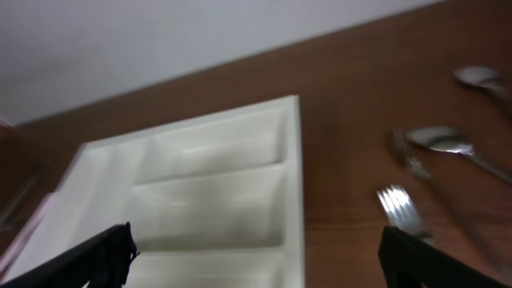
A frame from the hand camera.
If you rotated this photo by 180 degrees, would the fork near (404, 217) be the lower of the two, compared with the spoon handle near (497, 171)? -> No.
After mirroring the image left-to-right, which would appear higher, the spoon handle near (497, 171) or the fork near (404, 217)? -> The spoon handle.
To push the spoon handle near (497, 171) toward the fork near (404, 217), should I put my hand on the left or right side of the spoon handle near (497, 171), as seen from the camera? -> Right.
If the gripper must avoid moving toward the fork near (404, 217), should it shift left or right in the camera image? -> Left.
